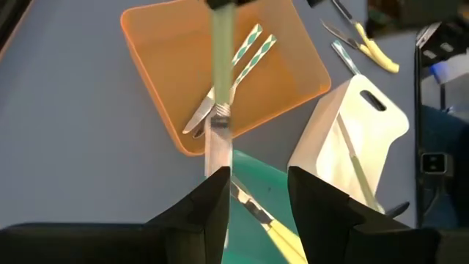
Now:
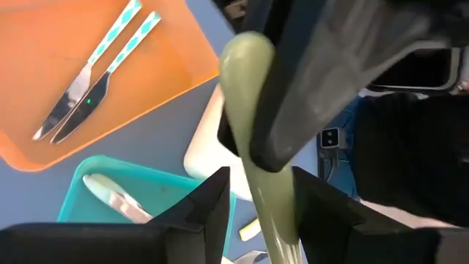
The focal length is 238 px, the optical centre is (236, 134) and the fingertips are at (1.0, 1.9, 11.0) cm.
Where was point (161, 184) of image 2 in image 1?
[269, 184]
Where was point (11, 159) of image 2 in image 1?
[177, 144]
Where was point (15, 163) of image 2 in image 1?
[180, 148]
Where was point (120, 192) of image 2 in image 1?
[240, 185]
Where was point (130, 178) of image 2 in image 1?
[249, 174]
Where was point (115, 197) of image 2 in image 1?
[237, 189]
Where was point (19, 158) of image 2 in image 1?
[179, 145]
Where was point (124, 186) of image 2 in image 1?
[243, 181]
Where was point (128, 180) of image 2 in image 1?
[247, 175]
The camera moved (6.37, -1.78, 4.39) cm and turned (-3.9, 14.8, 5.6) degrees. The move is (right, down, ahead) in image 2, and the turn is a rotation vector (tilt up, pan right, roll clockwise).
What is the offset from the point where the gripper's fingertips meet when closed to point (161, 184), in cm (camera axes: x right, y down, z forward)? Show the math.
In image 1: (269, 184)
Lens distortion: small
Without the rotation = (269, 184) rotated by (3.9, -14.8, -5.6) degrees = (211, 167)
Shift in x = 211 - 161 = 50 px
Pixels from centre = 211 - 236 = -25 px
Depth = (focal length * move right - pixels from centre * move ahead) / shift = (238 * 6.37 - (-25) * 4.39) / 50 = (1516.06 - (-109.75)) / 50 = 1625.81 / 50 = 32.5 cm
Right of the camera = (x - centre x) * depth / focal length = (161 - 236) * 32.5 / 238 = -10.2 cm
Down from the camera = (y - centre y) * depth / focal length = (184 - 134) * 32.5 / 238 = 6.8 cm
From the fingertips = (right, down, depth) - fingertips = (-10.2, 6.8, 32.5) - (1.0, 1.9, 11.0) = (-11.2, 4.9, 21.5) cm
Between the fingers? no
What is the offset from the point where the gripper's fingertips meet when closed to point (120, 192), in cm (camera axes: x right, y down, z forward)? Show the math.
In image 1: (240, 185)
Lens distortion: small
Without the rotation = (240, 185) rotated by (3.9, -14.8, -5.6) degrees = (182, 172)
Shift in x = 182 - 120 = 62 px
Pixels from centre = 182 - 236 = -54 px
Depth = (focal length * move right - pixels from centre * move ahead) / shift = (238 * 6.37 - (-54) * 4.39) / 62 = (1516.06 - (-237.06)) / 62 = 1753.12 / 62 = 28.3 cm
Right of the camera ≈ -14.0 cm
Down from the camera ≈ 7.0 cm
From the fingertips = (right, down, depth) - fingertips = (-14.0, 7.0, 28.3) - (1.0, 1.9, 11.0) = (-15.0, 5.1, 17.3) cm
Between the fingers? no
